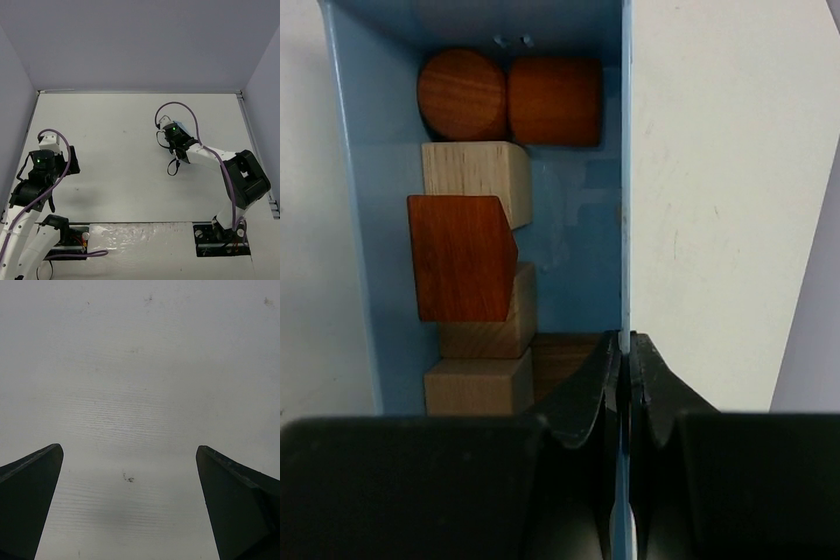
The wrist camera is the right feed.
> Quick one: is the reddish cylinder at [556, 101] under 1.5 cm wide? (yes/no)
no
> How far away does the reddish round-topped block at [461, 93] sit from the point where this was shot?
approx. 15.7 cm
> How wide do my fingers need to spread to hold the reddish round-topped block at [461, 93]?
approx. 3.0 cm
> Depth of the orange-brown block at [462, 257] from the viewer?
approx. 15.4 cm
